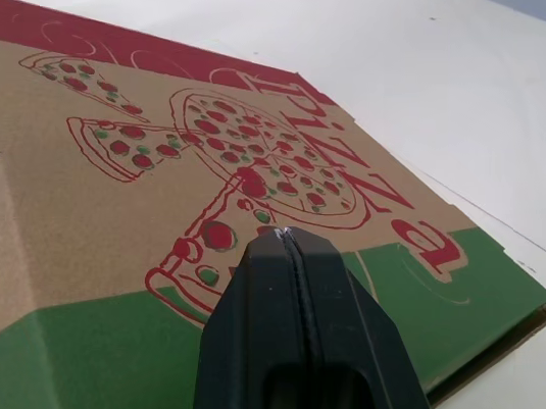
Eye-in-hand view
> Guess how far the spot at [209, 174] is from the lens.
Approximately 138 millimeters.
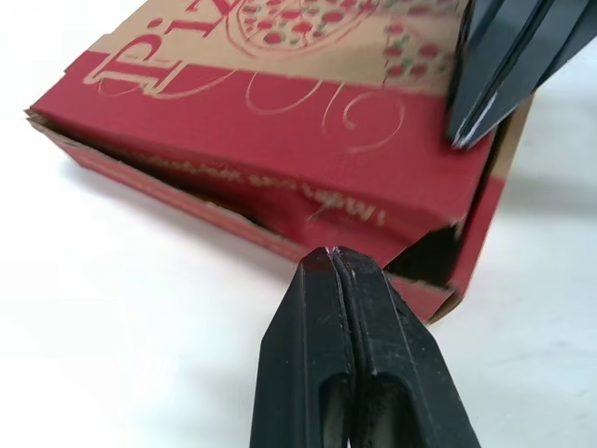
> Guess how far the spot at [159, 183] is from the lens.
Approximately 150 millimeters.
